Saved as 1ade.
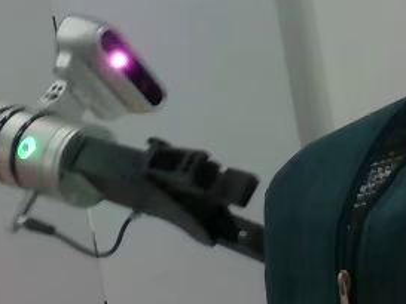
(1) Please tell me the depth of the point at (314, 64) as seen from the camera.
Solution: 4.2 feet
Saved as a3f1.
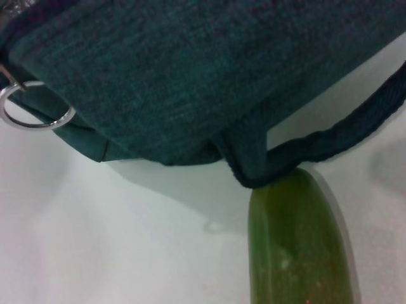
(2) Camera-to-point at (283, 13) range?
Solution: 0.3 feet
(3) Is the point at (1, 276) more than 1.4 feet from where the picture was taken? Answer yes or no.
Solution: no
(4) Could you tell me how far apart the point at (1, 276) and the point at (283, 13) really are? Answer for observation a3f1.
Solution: 0.7 feet
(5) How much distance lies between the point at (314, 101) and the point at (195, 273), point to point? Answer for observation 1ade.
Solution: 1.1 feet
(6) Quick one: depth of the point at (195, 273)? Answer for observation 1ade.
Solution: 4.6 feet
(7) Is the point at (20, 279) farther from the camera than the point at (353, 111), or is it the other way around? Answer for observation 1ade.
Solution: the point at (20, 279)
